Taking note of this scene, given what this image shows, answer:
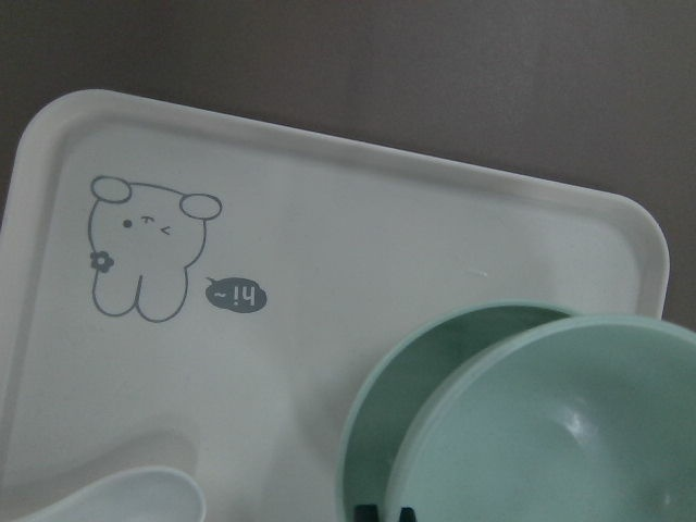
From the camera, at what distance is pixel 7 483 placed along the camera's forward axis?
22.9cm

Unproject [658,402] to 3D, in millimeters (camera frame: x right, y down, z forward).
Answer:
(114, 51, 186)

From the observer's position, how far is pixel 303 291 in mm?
243

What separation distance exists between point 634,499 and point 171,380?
200 mm

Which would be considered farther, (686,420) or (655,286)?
(655,286)

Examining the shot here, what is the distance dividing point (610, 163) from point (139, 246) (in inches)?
9.29

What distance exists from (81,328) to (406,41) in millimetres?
206

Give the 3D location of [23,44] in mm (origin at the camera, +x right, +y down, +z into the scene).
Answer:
(-151, -102, 233)

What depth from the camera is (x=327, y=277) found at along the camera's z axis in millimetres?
243

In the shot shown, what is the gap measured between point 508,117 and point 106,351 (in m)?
0.224

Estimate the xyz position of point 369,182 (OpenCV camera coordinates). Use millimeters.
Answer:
(10, -40, 245)

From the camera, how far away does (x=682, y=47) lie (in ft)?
0.855

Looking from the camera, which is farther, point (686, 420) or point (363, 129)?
point (363, 129)

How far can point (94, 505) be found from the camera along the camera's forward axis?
21.9cm

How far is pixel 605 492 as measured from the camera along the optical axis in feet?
0.638

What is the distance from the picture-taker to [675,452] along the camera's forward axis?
7.33 inches

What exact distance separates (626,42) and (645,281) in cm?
12.2

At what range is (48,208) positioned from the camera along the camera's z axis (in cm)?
23.2

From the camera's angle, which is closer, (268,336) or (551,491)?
(551,491)

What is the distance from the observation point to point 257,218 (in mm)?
241

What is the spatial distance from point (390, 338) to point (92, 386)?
0.141 metres
